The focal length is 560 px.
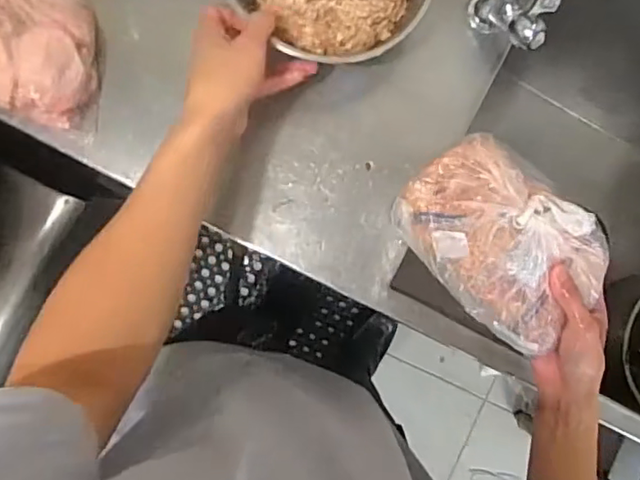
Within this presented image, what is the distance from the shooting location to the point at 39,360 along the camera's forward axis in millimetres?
375

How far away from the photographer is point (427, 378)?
4.754ft

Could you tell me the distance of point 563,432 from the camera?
18.42 inches

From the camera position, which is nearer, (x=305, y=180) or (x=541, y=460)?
(x=541, y=460)

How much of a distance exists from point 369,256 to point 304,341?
907 millimetres

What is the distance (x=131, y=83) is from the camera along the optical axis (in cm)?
55.2

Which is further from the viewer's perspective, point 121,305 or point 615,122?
point 615,122

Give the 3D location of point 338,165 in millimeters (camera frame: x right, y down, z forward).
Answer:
(21, -75, 559)

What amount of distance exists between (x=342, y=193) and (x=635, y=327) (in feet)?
1.345

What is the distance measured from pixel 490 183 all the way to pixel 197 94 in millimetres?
255

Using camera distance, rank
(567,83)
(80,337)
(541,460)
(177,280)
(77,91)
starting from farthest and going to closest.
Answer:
(567,83)
(77,91)
(541,460)
(177,280)
(80,337)

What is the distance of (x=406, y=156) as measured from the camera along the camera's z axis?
0.565 m

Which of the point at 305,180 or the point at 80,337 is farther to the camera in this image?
the point at 305,180

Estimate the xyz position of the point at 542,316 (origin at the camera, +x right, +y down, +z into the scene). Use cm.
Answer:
(20.1, 6.9, 48.3)

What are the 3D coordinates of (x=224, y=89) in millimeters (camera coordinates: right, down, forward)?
(-70, -115, 437)

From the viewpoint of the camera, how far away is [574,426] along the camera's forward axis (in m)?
0.464

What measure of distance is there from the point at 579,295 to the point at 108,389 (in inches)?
14.98

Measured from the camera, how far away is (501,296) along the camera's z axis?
0.485 metres

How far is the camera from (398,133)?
0.565 meters

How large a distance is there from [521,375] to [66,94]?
19.72 inches

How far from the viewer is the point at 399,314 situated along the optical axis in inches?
21.98

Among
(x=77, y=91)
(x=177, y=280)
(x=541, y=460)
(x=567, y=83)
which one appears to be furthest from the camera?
(x=567, y=83)

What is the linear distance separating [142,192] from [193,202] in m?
0.035
